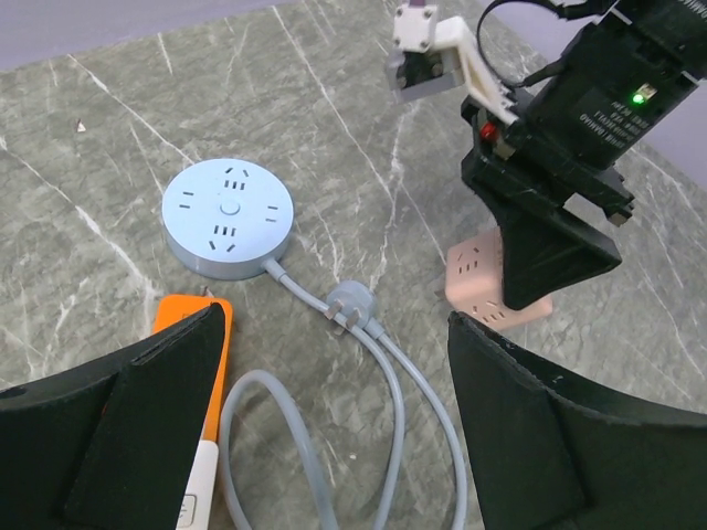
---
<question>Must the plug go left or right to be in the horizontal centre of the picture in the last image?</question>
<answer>left</answer>
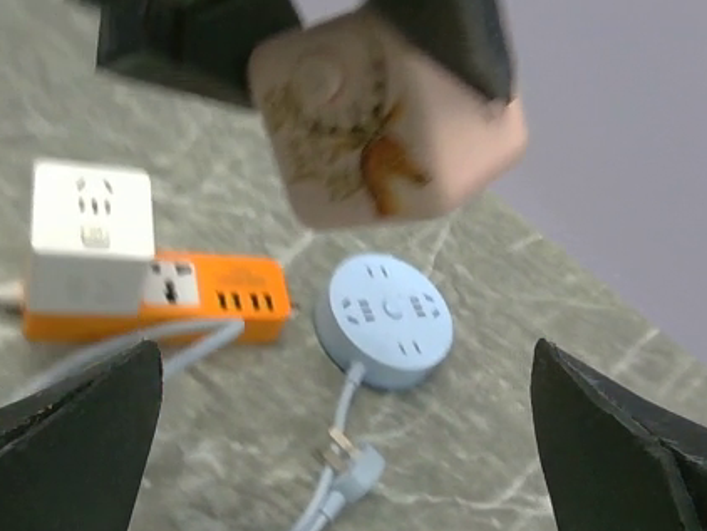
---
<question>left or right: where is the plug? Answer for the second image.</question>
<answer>left</answer>
